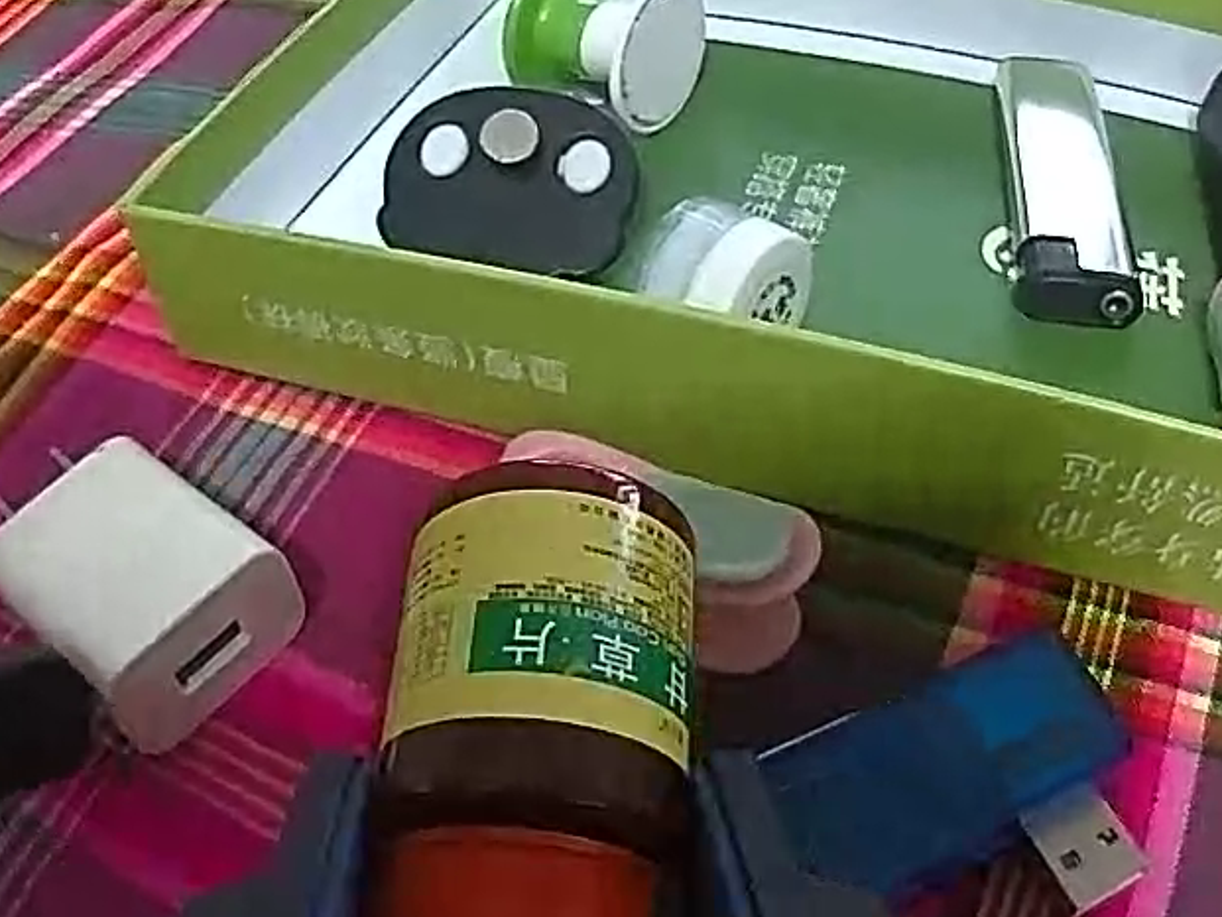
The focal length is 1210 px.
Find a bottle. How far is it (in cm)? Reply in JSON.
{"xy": [530, 784], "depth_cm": 10.3}
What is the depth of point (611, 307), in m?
0.161
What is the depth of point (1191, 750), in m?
0.142
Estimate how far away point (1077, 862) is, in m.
0.130
